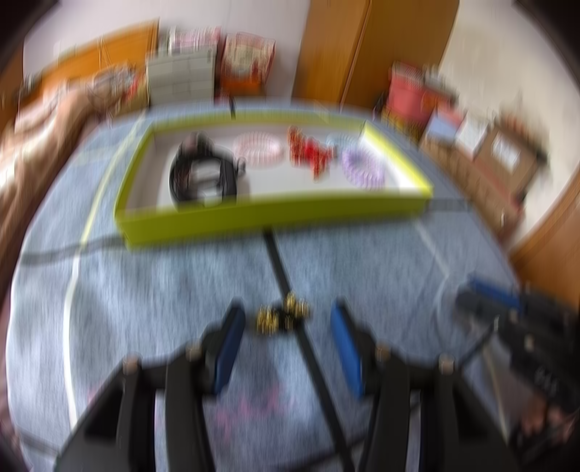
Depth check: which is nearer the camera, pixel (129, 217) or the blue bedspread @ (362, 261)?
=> Pixel (129, 217)
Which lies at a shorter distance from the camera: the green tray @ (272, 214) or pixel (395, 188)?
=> The green tray @ (272, 214)
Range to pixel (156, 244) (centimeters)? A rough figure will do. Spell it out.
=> Fourteen centimetres
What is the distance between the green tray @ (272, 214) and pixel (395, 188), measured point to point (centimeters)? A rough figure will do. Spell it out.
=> Seventeen centimetres
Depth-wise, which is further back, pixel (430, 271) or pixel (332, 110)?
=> Pixel (332, 110)
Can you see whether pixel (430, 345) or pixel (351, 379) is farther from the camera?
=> Pixel (430, 345)
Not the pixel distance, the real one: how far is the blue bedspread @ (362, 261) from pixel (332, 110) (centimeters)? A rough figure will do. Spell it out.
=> Thirty-four centimetres
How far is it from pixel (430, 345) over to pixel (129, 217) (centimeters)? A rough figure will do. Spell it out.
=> Twenty-two centimetres
